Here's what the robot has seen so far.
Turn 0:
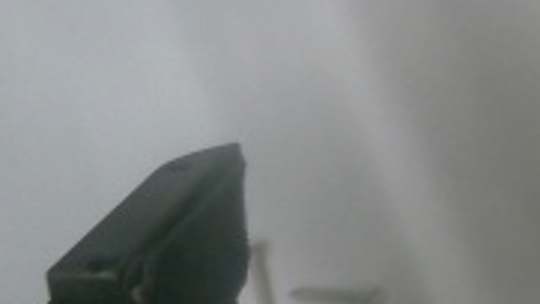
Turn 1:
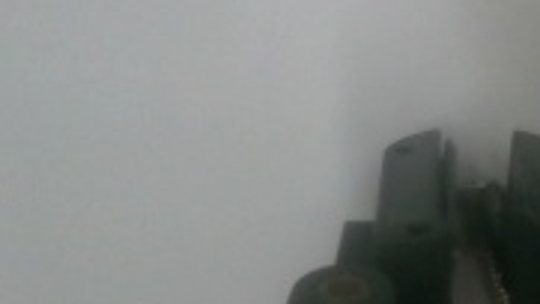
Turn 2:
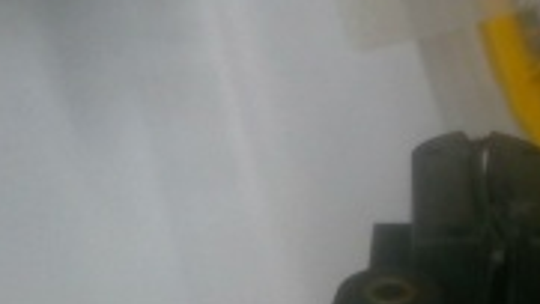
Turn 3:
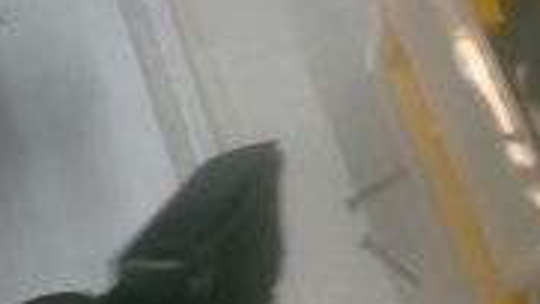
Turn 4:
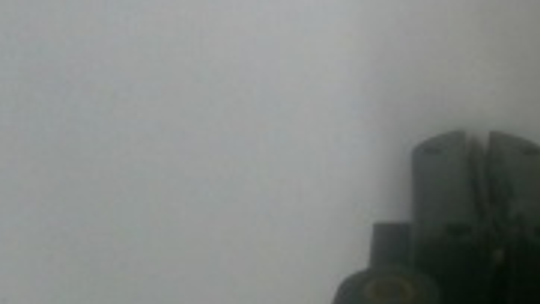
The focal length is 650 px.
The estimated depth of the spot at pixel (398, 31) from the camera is 10.7 cm.
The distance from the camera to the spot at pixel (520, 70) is 10.3 cm.
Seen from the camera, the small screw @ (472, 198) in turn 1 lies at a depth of 9.1 cm.
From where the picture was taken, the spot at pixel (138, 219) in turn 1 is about 12.2 cm away.
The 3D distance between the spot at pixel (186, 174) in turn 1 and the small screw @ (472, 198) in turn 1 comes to 5.2 cm.
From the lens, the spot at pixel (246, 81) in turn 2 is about 35.1 cm away.
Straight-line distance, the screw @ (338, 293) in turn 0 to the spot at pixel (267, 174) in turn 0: 4.0 cm.
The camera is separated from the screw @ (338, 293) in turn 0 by 18.2 cm.
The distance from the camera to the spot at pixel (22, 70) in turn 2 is 36.7 cm.
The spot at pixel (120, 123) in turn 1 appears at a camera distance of 12.3 cm.
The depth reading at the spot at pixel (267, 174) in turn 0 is 19.0 cm.
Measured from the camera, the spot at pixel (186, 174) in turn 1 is 12.0 cm away.
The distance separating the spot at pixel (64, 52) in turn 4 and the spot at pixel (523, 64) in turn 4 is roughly 7.8 cm.
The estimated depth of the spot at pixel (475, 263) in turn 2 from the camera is 7.5 cm.
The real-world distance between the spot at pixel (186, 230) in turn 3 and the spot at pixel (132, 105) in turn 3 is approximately 29.5 cm.
